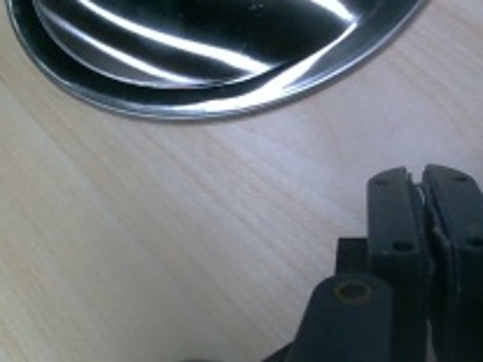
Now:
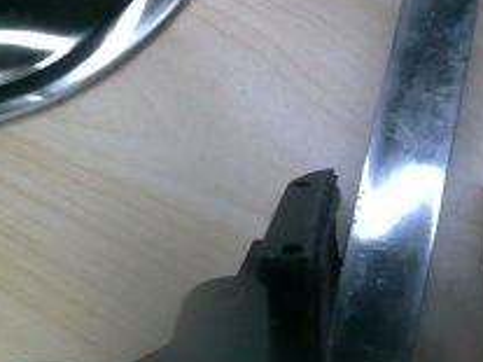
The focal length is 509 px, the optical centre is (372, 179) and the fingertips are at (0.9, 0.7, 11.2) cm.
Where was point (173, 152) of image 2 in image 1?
[344, 180]
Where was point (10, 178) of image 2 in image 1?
[196, 170]
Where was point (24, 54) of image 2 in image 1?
[230, 70]
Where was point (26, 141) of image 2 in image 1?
[217, 141]
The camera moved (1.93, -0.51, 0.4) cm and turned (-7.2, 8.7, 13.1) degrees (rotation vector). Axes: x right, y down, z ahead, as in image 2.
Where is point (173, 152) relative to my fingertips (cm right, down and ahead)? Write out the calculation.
Match in image 1: (344, 180)
Lens distortion: small
Corrected for the turn = (344, 180) rotated by (7.2, -8.7, -13.1) degrees = (259, 131)
Parallax in x = 259 − 173 = 86 px
Pixels from centre = 259 − 372 = -113 px
Depth = (focal length × move right − pixels from centre × move ahead) / parallax = (509 × 1.93 − (-113) × 0.4) / 86 = (982.37 − (-45.2)) / 86 = 1027.57 / 86 = 11.9 cm
Right of the camera = (x − centre x) × depth / focal length = (173 − 372) × 11.9 / 509 = -4.7 cm
Down from the camera = (y − centre y) × depth / focal length = (152 − 179) × 11.9 / 509 = -0.6 cm
Offset = (right, down, depth) − fingertips = (-4.7, -0.6, 11.9) − (0.9, 0.7, 11.2) = (-5.6, -1.3, 0.7) cm
Between the fingers? no
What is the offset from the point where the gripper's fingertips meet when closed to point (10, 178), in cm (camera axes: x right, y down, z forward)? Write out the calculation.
Match in image 1: (196, 170)
Lens distortion: small
Corrected for the turn = (196, 170) rotated by (7.2, -8.7, -13.1) degrees = (99, 156)
Parallax in x = 99 − 10 = 89 px
Pixels from centre = 99 − 372 = -273 px
Depth = (focal length × move right − pixels from centre × move ahead) / parallax = (509 × 1.93 − (-273) × 0.4) / 89 = (982.37 − (-109.2)) / 89 = 1091.57 / 89 = 12.3 cm
Right of the camera = (x − centre x) × depth / focal length = (10 − 372) × 12.3 / 509 = -8.7 cm
Down from the camera = (y − centre y) × depth / focal length = (178 − 179) × 12.3 / 509 = 0.0 cm
Offset = (right, down, depth) − fingertips = (-8.7, 0.0, 12.3) − (0.9, 0.7, 11.2) = (-9.6, -0.7, 1.1) cm
Between the fingers? no
